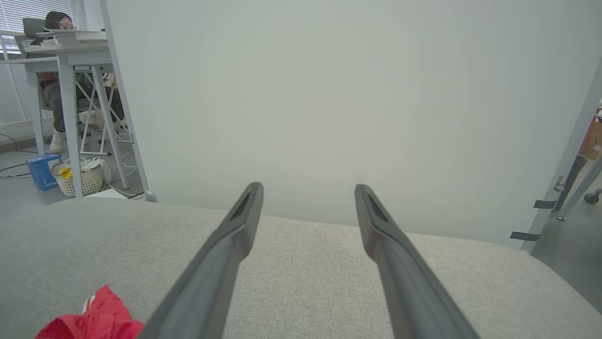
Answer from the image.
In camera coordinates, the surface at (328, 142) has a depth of 534 mm.
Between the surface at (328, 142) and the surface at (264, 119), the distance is 158 mm.
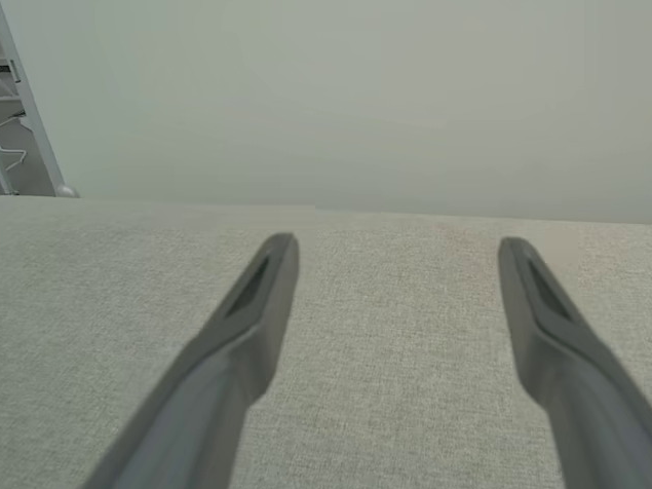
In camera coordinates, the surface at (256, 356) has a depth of 86 mm.
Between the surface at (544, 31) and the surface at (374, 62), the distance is 176 mm.
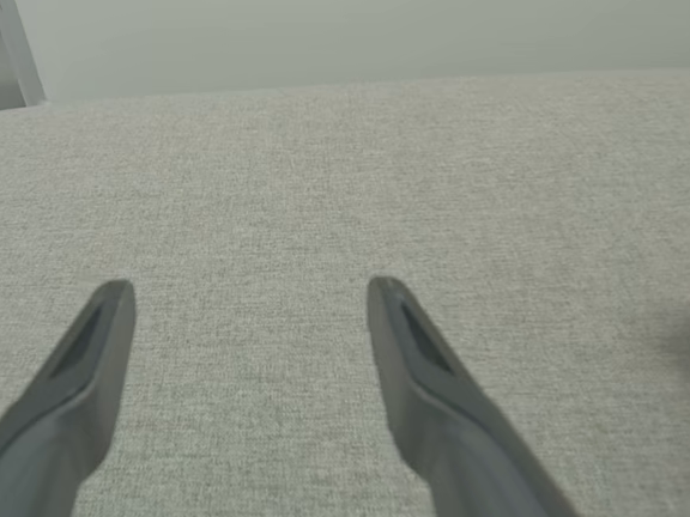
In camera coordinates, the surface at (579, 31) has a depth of 566 mm.
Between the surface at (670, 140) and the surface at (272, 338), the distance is 229 mm.
